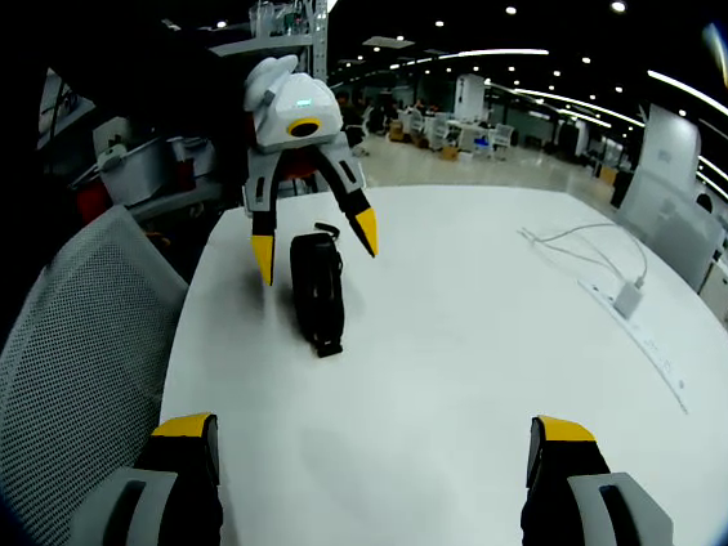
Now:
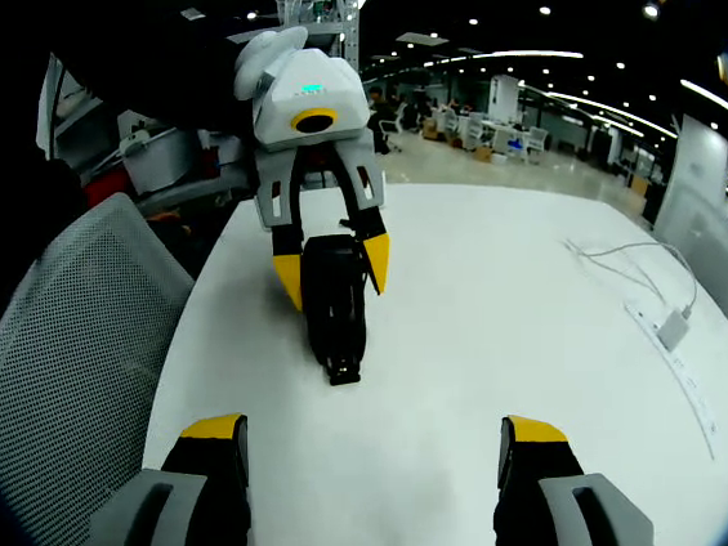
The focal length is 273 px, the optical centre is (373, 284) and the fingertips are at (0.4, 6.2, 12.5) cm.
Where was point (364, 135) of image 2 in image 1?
[338, 138]
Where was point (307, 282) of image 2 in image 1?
[296, 270]
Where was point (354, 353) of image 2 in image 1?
[336, 328]
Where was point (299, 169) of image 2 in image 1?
[282, 169]
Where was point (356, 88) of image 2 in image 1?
[334, 102]
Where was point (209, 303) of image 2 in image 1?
[204, 302]
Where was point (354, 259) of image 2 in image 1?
[332, 250]
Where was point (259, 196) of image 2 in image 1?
[246, 188]
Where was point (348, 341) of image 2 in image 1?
[330, 319]
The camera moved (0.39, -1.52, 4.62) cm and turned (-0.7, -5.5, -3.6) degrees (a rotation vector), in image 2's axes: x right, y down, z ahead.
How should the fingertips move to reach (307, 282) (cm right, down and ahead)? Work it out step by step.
Match in image 1: (296, 270)
Lens distortion: too large to triangulate
Estimated depth: about 19.2 cm
Right of the camera: about -4.8 cm
Down from the camera: about -0.2 cm
From the fingertips = (right, down, depth) - fingertips = (-4.8, -0.2, 19.2) - (0.4, 6.2, 12.5) = (-5.2, -6.4, 6.7) cm
Between the fingers? no
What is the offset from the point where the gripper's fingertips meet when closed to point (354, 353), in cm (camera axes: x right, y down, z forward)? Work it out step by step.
Match in image 1: (336, 328)
Lens distortion: small
Corrected for the turn = (336, 328) rotated by (0.7, 5.5, 3.6) degrees = (360, 323)
Shift in y = 323 - 353 = -30 px
Pixels from centre = 323 - 284 = 39 px
Depth = (focal length * move down - pixels from centre * move ahead) / shift = (273 * (-1.52) - 39 * 4.62) / (-30) = (-414.96 - 180.18) / (-30) = -595.14 / (-30) = 19.8 cm
Right of the camera = (x - centre x) * depth / focal length = (354 - 373) * 19.8 / 273 = -1.4 cm
Down from the camera = (y - centre y) * depth / focal length = (353 - 284) * 19.8 / 273 = 5.0 cm
From the fingertips = (right, down, depth) - fingertips = (-1.4, 5.0, 19.8) - (0.4, 6.2, 12.5) = (-1.8, -1.2, 7.3) cm
Between the fingers? no
